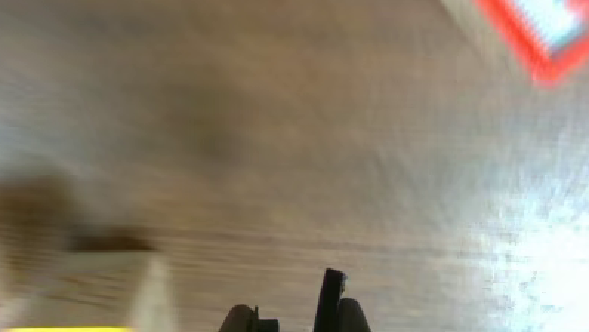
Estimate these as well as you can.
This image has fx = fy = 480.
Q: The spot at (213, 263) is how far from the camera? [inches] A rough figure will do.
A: 5 inches
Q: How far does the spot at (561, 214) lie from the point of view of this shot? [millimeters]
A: 131 millimeters
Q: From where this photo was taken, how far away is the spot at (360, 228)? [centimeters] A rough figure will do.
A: 13 centimeters
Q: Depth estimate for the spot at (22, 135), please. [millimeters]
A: 122 millimeters
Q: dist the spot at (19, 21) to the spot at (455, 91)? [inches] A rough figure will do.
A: 4 inches
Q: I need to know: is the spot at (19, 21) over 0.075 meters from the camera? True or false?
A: true
